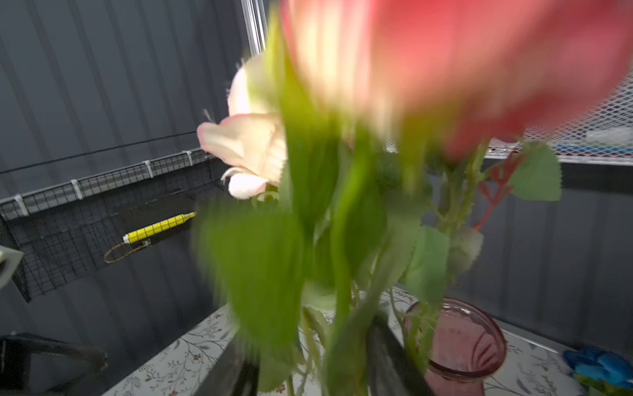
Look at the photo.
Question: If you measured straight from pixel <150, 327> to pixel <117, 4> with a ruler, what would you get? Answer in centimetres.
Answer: 66.6 cm

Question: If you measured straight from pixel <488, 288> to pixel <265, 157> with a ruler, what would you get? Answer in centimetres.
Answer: 62.7 cm

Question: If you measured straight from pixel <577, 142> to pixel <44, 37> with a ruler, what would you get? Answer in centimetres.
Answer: 83.6 cm

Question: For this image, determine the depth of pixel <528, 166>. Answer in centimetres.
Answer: 14.8 cm

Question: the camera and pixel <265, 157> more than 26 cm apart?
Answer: nope

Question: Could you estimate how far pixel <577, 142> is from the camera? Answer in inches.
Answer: 13.3 in

